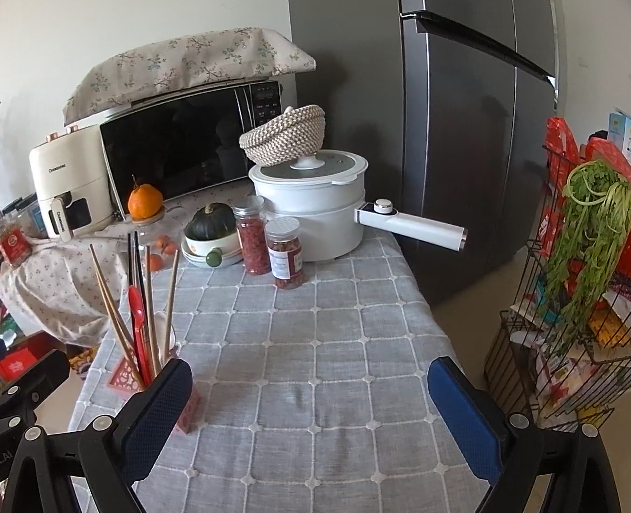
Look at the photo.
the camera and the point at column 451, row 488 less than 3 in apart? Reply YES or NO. NO
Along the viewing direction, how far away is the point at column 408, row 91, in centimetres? Approx. 51.6 cm
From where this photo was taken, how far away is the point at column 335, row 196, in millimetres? Approx. 498 mm
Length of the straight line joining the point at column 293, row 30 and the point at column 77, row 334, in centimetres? Approx. 116.4 cm
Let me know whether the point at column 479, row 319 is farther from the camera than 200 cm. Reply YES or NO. NO
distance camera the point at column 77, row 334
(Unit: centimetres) Approx. 59.5 cm
